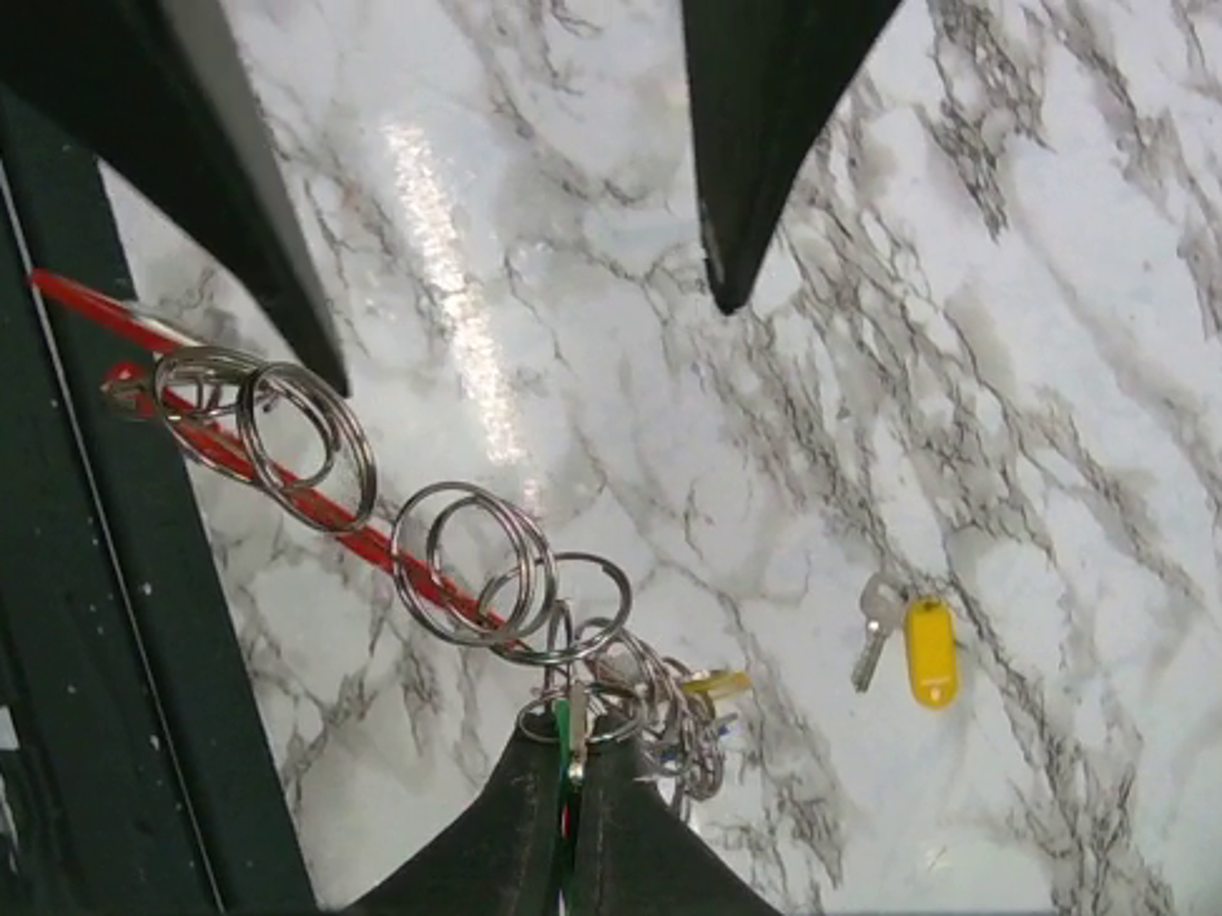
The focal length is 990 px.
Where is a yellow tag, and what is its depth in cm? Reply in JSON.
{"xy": [929, 631], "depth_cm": 43.6}
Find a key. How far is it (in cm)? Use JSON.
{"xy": [879, 606], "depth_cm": 43.9}
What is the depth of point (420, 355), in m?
0.41
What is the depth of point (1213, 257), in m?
0.49
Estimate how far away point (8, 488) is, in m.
0.38
